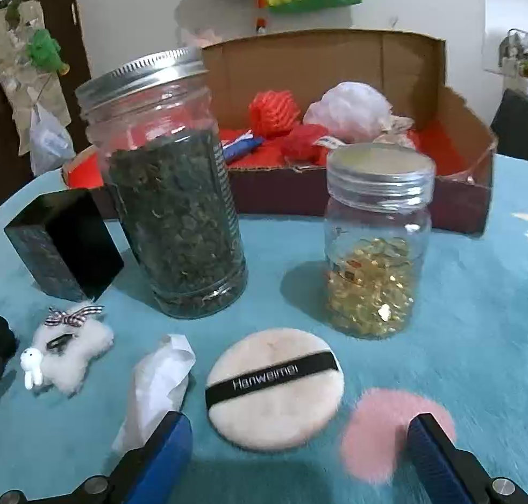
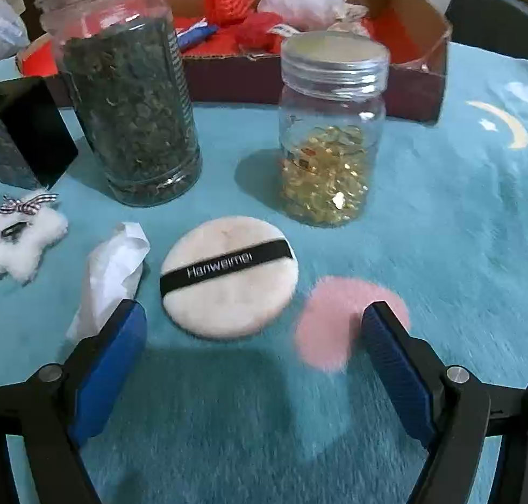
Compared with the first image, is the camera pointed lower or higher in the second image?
Lower
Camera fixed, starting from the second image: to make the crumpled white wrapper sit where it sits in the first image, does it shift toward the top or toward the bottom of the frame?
Toward the bottom
